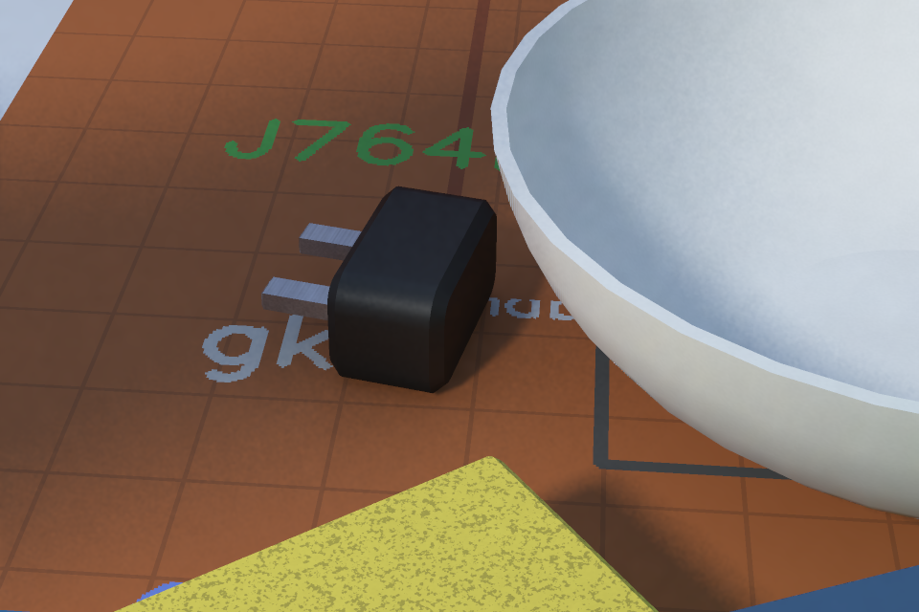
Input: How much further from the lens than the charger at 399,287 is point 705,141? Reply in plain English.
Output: Looks like 5.7 cm.
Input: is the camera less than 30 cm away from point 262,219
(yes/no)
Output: no
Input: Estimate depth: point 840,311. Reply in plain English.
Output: It's about 37.4 cm away.
